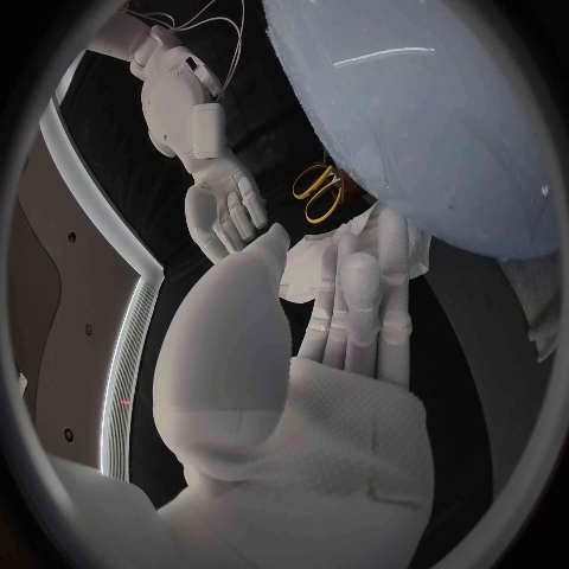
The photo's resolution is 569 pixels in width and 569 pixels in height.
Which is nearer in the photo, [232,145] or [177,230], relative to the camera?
[232,145]

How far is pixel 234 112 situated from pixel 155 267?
127.9 centimetres

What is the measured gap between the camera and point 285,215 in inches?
35.57

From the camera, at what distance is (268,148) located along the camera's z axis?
33.87 inches

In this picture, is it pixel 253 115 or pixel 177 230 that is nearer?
pixel 253 115

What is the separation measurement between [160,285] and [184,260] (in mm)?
348

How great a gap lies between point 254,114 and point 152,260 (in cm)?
131.8

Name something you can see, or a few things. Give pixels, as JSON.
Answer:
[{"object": "yellow-handled scissors", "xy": [317, 191]}]

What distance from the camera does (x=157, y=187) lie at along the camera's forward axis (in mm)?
849

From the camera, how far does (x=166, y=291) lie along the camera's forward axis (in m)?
1.226

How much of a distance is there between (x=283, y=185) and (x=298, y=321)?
2.514ft

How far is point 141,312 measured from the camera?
105.1 centimetres

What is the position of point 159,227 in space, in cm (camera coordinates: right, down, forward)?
(-104.8, -38.4, 106.2)

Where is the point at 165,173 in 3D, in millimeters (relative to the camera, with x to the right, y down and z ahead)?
(-810, -598, 806)

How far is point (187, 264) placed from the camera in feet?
4.032

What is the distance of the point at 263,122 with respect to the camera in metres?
0.751

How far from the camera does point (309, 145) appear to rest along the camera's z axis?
866 millimetres
